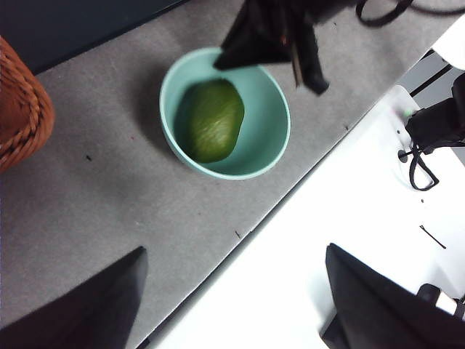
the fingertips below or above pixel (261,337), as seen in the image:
above
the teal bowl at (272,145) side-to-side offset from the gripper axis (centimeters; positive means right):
3.3
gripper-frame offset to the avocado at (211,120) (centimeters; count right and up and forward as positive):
-2.5, 1.3, 19.0
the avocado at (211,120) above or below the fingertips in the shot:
above
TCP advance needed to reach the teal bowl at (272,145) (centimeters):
20.9
